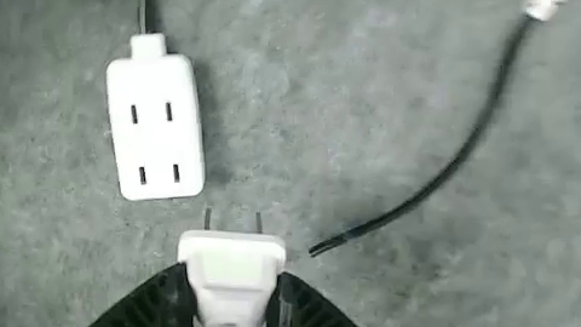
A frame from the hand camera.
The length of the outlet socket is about 5.7 cm.
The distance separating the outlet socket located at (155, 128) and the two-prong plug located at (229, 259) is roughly 7.8 cm.
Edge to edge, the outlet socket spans 3.0 cm.
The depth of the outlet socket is 18.8 cm.
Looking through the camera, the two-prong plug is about 12.6 cm away.
